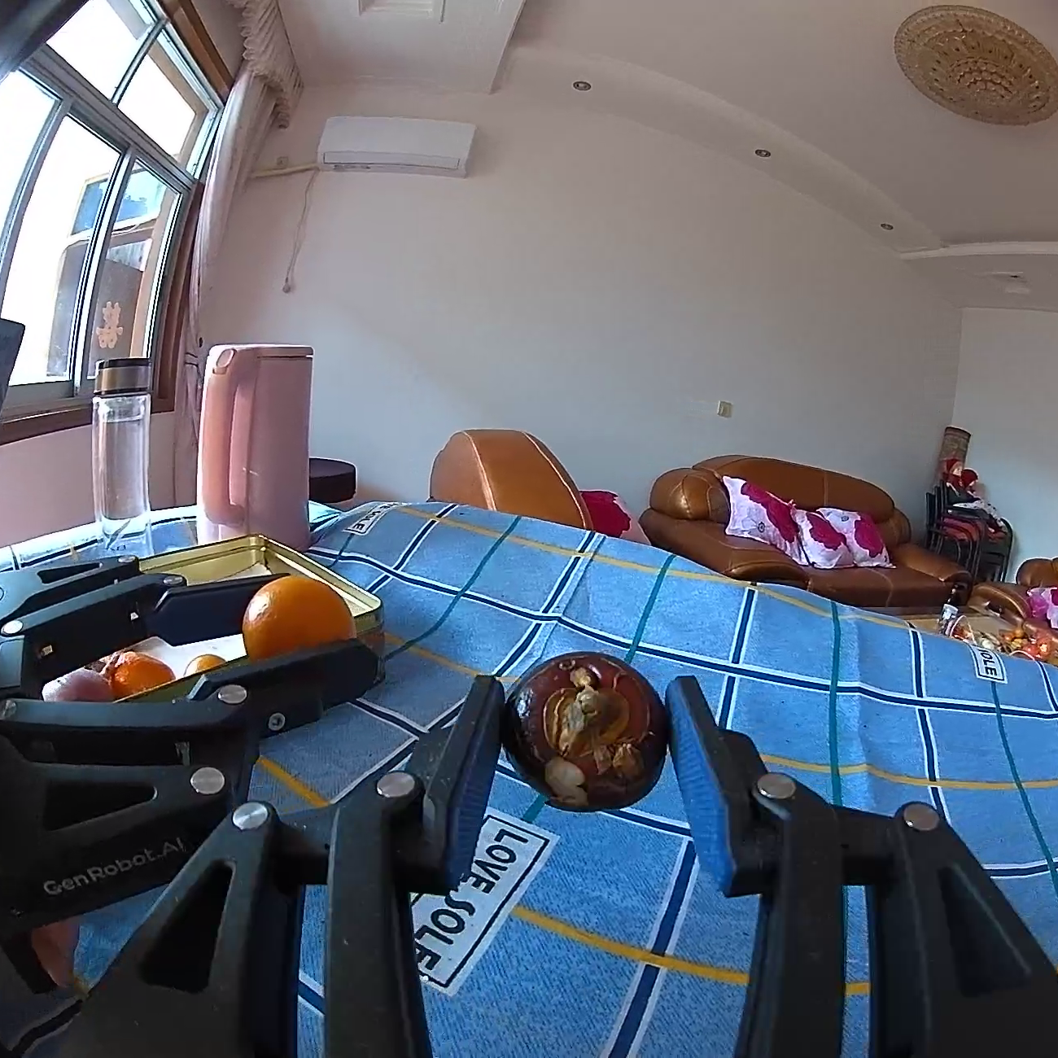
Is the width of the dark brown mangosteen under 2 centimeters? no
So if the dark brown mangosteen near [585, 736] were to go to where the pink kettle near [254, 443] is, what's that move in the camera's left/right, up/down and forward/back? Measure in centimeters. left by 31.3 centimeters / up by 14.8 centimeters / forward by 29.1 centimeters
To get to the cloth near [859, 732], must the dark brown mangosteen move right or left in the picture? right
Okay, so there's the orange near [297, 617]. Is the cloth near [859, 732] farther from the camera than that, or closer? farther
